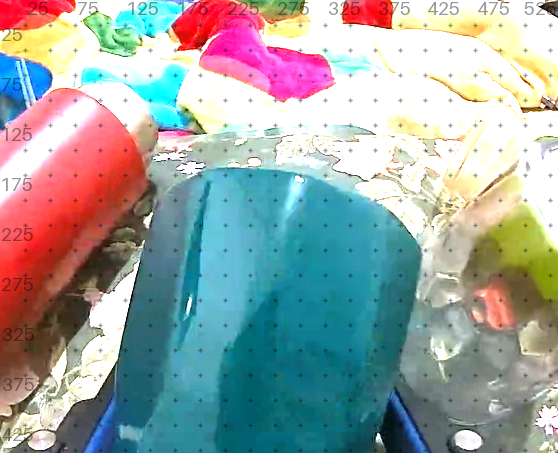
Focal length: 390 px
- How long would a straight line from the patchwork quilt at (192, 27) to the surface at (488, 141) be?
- The patchwork quilt at (192, 27) and the surface at (488, 141) are 0.445 meters apart.
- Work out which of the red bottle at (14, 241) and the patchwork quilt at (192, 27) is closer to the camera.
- Of the red bottle at (14, 241) and the patchwork quilt at (192, 27), the lower depth value goes to the red bottle.
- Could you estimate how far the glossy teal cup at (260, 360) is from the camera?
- The distance from the camera to the glossy teal cup at (260, 360) comes out to 0.062 meters.
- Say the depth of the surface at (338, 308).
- The camera sees the surface at (338, 308) at a depth of 0.068 meters.
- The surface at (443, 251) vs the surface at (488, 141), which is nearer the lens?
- Of the surface at (443, 251) and the surface at (488, 141), nearest the camera position is the surface at (443, 251).
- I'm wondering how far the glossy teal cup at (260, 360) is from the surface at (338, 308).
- As the crow flies, the surface at (338, 308) to the glossy teal cup at (260, 360) is 0.017 meters.
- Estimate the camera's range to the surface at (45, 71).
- The surface at (45, 71) sits 0.341 meters from the camera.
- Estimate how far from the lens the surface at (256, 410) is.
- The range from the camera to the surface at (256, 410) is 0.060 meters.
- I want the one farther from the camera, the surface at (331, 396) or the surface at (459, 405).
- Ranking the surface at (331, 396) and the surface at (459, 405) by depth, the farther comes out as the surface at (459, 405).
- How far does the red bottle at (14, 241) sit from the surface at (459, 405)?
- The surface at (459, 405) and the red bottle at (14, 241) sit about 0.151 meters from each other.
